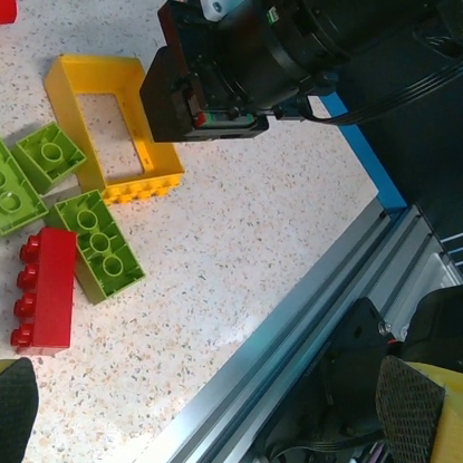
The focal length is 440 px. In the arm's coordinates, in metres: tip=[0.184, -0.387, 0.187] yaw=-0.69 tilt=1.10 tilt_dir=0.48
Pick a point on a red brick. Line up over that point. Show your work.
Red brick: at (47, 290)
Going straight down, the gripper lands at: (2, 422)
Error right in the picture: about 0.002 m
Error up in the picture: about 0.062 m
Picture right, in the arm's axes = (cos(yaw), sin(yaw)) = (cos(-0.69), sin(-0.69)) = (0.771, -0.637)
Picture up, in the arm's axes = (-sin(yaw), cos(yaw)) = (0.637, 0.771)
Move = error right * picture right + error up * picture up = 0.002 * (0.771, -0.637) + 0.062 * (0.637, 0.771) = (0.041, 0.047) m
Target = tip + move = (0.184, -0.387) + (0.041, 0.047) = (0.225, -0.340) m
Distance to move = sqrt(0.041^2 + 0.047^2) = 0.062 m
Already lined up (within 0.02 m)? 0.062 >= 0.02, so no
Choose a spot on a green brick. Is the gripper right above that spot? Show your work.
Green brick: at (99, 246)
Going straight down, the gripper lands at: (2, 422)
Error right in the picture: about 0.033 m
Error up in the picture: about 0.101 m
Picture right, in the arm's axes = (cos(yaw), sin(yaw)) = (cos(-0.69), sin(-0.69)) = (0.771, -0.637)
Picture up, in the arm's axes = (-sin(yaw), cos(yaw)) = (0.637, 0.771)
Move = error right * picture right + error up * picture up = 0.033 * (0.771, -0.637) + 0.101 * (0.637, 0.771) = (0.090, 0.057) m
Target = tip + move = (0.184, -0.387) + (0.090, 0.057) = (0.274, -0.330) m
Distance to move = sqrt(0.090^2 + 0.057^2) = 0.107 m
Lined up (within 0.02 m)? 0.107 >= 0.02, so no
